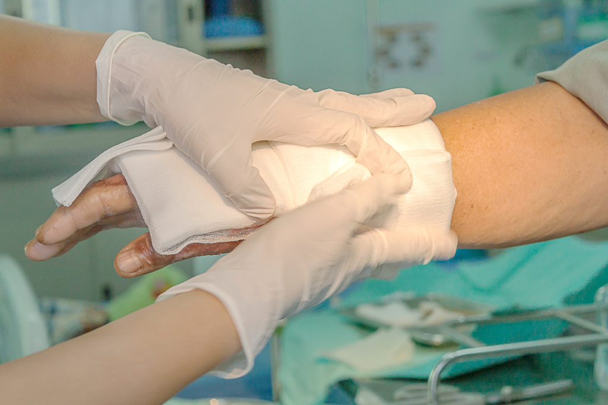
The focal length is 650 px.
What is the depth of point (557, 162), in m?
0.470
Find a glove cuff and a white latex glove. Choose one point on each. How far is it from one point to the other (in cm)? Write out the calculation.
Glove cuff: pixel (107, 71), depth ≈ 43.9 cm
White latex glove: pixel (241, 113), depth ≈ 41.9 cm
Gap in the image plane ≈ 9.8 cm
Depth gap = 43.9 − 41.9 = 2.0 cm
Distance = √(gap in the image plane² + depth gap²) = √(9.8² + 2.0²) = 10.0 cm
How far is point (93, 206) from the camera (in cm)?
44.8
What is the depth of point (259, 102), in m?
0.423
